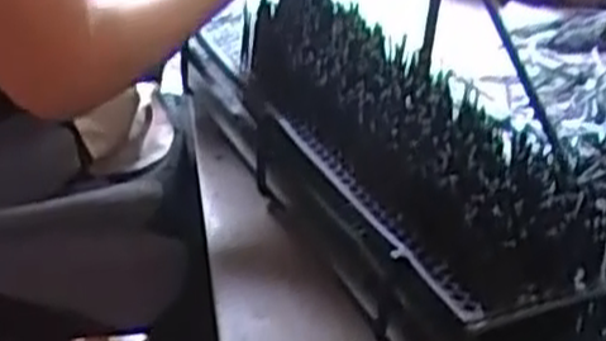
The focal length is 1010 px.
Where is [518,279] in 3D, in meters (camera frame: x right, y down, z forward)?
(0.129, 0.066, 0.610)

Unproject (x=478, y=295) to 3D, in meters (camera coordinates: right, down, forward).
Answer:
(0.104, 0.074, 0.601)

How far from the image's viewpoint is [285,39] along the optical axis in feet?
2.828

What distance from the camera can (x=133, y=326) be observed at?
101.0 cm

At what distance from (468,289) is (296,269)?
187 millimetres

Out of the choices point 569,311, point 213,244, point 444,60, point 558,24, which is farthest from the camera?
point 558,24

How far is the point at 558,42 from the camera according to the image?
4.102 feet

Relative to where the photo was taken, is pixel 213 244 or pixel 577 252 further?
pixel 213 244

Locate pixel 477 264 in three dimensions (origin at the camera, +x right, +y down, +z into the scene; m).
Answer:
(0.102, 0.055, 0.592)

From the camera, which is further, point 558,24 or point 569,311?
point 558,24

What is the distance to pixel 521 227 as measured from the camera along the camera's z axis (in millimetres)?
604

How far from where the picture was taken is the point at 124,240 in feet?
2.978

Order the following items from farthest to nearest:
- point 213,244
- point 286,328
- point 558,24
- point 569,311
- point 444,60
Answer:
1. point 558,24
2. point 444,60
3. point 213,244
4. point 286,328
5. point 569,311

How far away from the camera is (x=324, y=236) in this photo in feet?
2.480

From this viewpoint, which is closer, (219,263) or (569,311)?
(569,311)

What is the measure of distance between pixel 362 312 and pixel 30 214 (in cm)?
32.9

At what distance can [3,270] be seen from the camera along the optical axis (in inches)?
35.74

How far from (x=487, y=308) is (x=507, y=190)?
89 millimetres

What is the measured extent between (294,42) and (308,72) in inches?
1.75

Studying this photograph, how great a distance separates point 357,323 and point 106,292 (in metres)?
0.326

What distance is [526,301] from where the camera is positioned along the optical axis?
0.617 m

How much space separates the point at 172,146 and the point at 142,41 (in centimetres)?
12.7

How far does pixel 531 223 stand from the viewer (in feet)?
1.999
